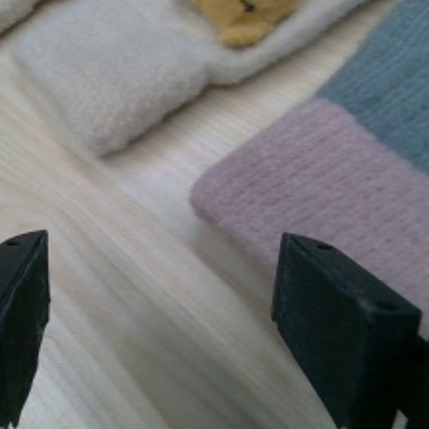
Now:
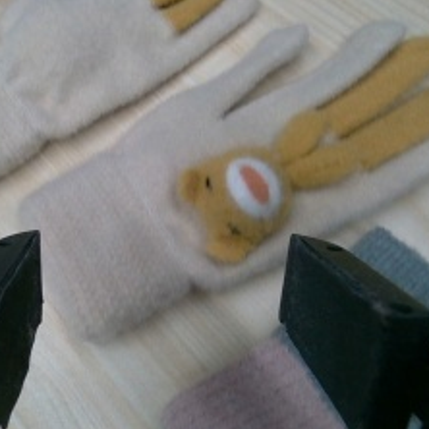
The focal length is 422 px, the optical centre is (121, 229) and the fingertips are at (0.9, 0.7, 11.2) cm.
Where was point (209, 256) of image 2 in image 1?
[224, 41]
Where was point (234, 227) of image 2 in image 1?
[248, 1]
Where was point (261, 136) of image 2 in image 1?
out of view
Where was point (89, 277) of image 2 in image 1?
[93, 76]
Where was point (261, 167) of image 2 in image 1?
out of view
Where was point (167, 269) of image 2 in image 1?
[178, 58]
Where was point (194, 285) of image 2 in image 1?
[210, 71]
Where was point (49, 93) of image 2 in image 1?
out of view
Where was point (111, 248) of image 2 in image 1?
[114, 51]
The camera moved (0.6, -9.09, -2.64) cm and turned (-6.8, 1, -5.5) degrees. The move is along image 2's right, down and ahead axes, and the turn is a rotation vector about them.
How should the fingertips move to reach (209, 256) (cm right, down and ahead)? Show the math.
Match in image 1: (224, 41)
Lens distortion: small
With the camera's turn undone = (224, 41) rotated by (6.8, -1, 5.5) degrees = (243, -10)
Disparity in y = -10 - 256 = -266 px
Pixels from centre = -10 - 229 = -239 px
Depth = (focal length * move down - pixels from centre * move ahead) / disparity = (422 * (-9.09) - (-239) * (-2.64)) / (-266) = (-3835.98 - 630.96) / (-266) = -4466.94 / (-266) = 16.8 cm
Right of the camera = (x - centre x) * depth / focal length = (209 - 121) * 16.8 / 422 = 3.5 cm
Down from the camera = (y - centre y) * depth / focal length = (256 - 229) * 16.8 / 422 = 1.1 cm
From the fingertips = (right, down, depth) - fingertips = (3.5, 1.1, 16.8) - (0.9, 0.7, 11.2) = (2.6, 0.4, 5.6) cm
Would closing now pinch that exact spot? no
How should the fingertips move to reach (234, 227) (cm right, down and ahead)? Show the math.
Match in image 1: (248, 1)
Lens distortion: small
With the camera's turn undone = (248, 1) rotated by (6.8, -1, 5.5) degrees = (274, -52)
Disparity in y = -52 - 227 = -279 px
Pixels from centre = -52 - 229 = -281 px
Depth = (focal length * move down - pixels from centre * move ahead) / disparity = (422 * (-9.09) - (-281) * (-2.64)) / (-279) = (-3835.98 - 741.84) / (-279) = -4577.82 / (-279) = 16.4 cm
Right of the camera = (x - centre x) * depth / focal length = (234 - 121) * 16.4 / 422 = 4.4 cm
Down from the camera = (y - centre y) * depth / focal length = (227 - 229) * 16.4 / 422 = -0.1 cm
From the fingertips = (right, down, depth) - fingertips = (4.4, -0.1, 16.4) - (0.9, 0.7, 11.2) = (3.5, -0.8, 5.2) cm
Would closing now pinch that exact spot? no
